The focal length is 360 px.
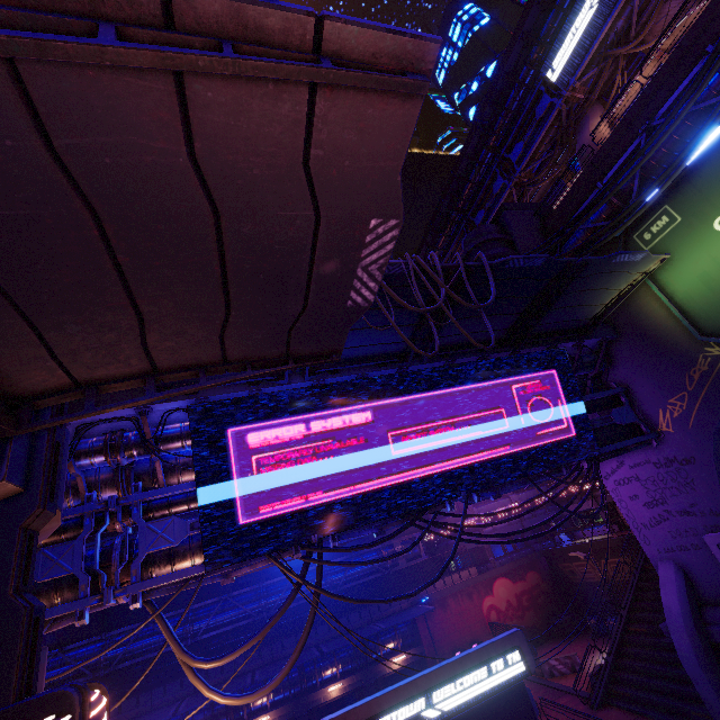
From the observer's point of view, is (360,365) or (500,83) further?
(500,83)

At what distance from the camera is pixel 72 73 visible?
2088 millimetres

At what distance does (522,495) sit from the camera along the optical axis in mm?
36938

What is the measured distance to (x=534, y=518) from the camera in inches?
1415

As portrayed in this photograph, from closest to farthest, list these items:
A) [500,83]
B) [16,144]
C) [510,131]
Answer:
[16,144], [500,83], [510,131]

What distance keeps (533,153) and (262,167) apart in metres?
43.6

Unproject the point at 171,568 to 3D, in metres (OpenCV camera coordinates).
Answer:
(-5.05, 5.60, 9.66)

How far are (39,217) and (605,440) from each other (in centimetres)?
1830

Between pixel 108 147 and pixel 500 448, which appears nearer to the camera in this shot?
pixel 108 147

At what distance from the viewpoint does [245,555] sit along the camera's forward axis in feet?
31.3

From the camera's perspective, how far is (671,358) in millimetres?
14500

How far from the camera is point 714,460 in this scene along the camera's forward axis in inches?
535

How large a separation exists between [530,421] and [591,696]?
1858 cm

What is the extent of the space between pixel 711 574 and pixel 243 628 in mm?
27965

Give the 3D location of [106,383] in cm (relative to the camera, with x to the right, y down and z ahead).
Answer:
(-318, 29, 451)

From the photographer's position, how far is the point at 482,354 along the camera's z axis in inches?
540

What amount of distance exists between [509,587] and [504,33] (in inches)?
3662

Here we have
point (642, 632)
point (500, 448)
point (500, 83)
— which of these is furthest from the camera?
point (500, 83)

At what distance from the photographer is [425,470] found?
11.6 metres

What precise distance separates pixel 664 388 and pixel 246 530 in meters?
16.8

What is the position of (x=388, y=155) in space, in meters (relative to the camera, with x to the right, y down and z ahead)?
(0.24, -1.71, 3.02)

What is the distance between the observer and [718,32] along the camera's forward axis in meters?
14.1
